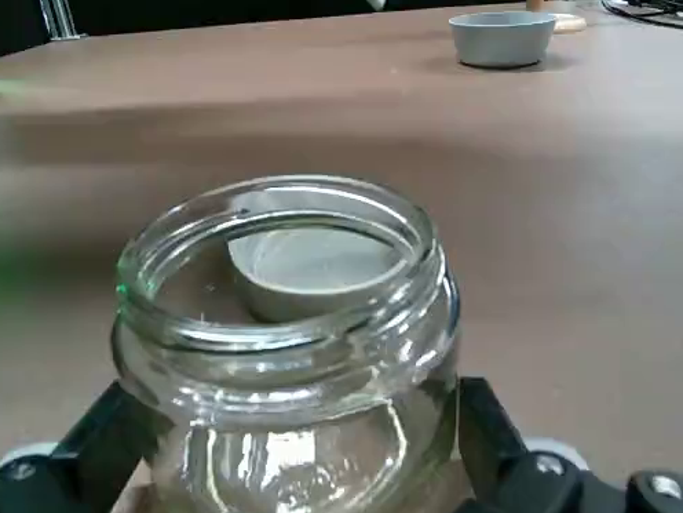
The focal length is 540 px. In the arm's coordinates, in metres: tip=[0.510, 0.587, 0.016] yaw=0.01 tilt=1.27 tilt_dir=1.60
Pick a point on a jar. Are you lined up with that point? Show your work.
Jar: at (292, 415)
Going straight down, the gripper lands at: (311, 426)
Gap right in the image ≈ 0.002 m
Gap up in the image ≈ -0.037 m, after correcting for the viewing angle (in raw pixels, the point is above the landing spot)
Image right, in the arm's axes = (cos(yaw), sin(yaw)) = (cos(0.01), sin(0.01)) = (1.000, 0.010)
Image up, in the arm's axes = (-sin(yaw), cos(yaw)) = (-0.010, 1.000)
Move = gap right · image right + gap up · image up = 0.002 · (1.000, 0.010) + (-0.037) · (-0.010, 1.000) = (0.002, -0.037) m
Goal = tip + move = (0.510, 0.587) + (0.002, -0.037) = (0.512, 0.550) m
Distance to move = √(0.002² + (-0.037)²) = 0.037 m
Lined up (within 0.02 m)? 0.037 ≥ 0.02, so no
